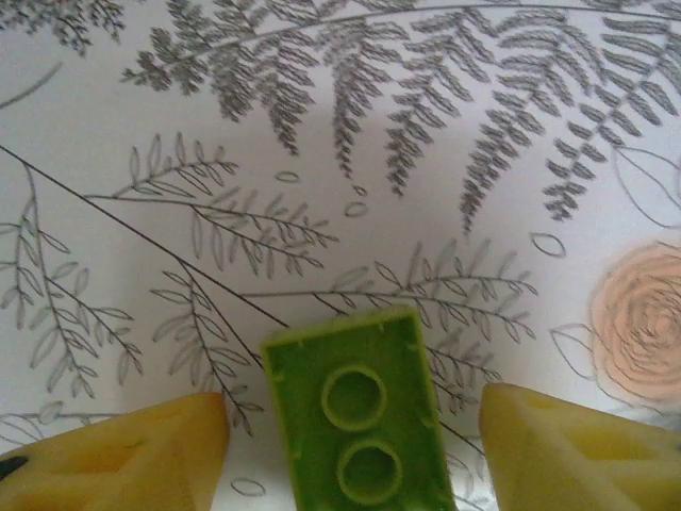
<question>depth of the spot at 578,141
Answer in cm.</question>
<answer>about 9.7 cm</answer>
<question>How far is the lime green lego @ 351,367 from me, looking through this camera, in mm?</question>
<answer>about 84 mm</answer>
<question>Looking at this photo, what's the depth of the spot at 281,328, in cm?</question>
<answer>about 9.4 cm</answer>
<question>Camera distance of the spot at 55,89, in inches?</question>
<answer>about 3.5 in</answer>
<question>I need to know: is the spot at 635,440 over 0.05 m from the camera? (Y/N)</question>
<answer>Y</answer>
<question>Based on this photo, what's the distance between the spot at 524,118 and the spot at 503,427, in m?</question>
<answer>about 0.068 m</answer>
